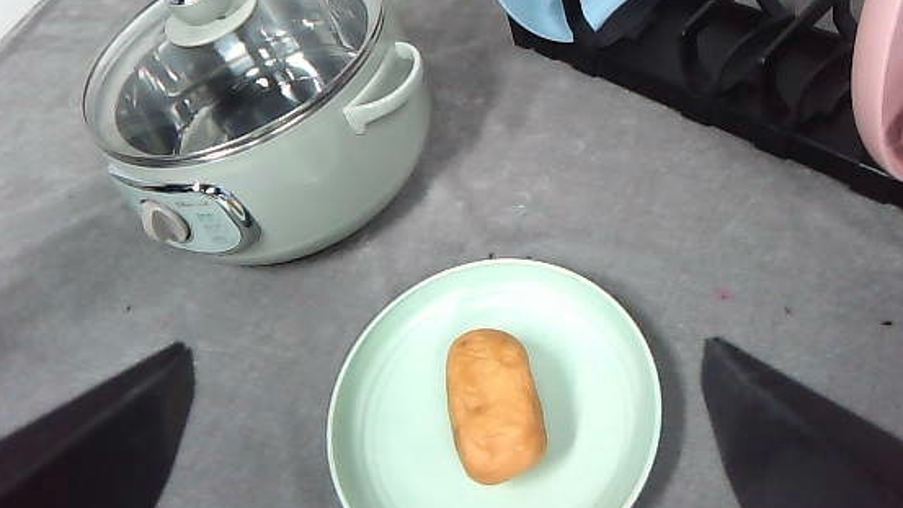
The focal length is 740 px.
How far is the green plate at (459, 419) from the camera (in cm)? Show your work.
Real size: about 19.7 cm
Edges: (329, 419), (660, 419)
Size in pixels = 660 - 329 = 331 px
Distance = focal length * real size / size in pixels = 740 * 19.7 / 331 = 44.0 cm
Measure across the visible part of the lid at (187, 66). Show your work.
Real size: about 23.3 cm
Edges: (84, 101), (380, 2)
Size in pixels = sqrt((380 - 84)^2 + (101 - 2)^2) = 312 px
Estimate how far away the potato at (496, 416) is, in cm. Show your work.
Real size: about 8.6 cm
Edges: (480, 329), (508, 478)
Size in pixels = sqrt((508 - 480)^2 + (478 - 329)^2) = 152 px
Distance = focal length * real size / size in pixels = 740 * 8.6 / 152 = 41.9 cm
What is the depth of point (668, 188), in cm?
53.5
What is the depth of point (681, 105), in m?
0.573
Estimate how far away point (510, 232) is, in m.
0.547
